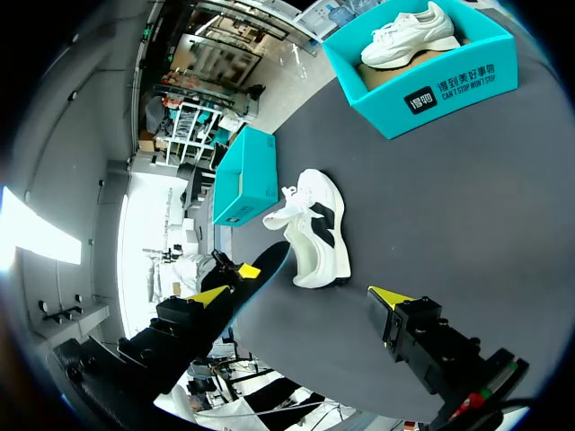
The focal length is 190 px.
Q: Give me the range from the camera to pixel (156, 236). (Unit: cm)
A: 331.1 cm
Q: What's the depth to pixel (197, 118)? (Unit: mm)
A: 2783 mm
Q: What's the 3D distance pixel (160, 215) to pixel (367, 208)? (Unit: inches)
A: 181.0 in
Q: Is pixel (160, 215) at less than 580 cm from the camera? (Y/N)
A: Y
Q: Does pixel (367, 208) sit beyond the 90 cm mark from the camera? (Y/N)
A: N
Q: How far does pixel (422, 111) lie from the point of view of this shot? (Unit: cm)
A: 24.6 cm
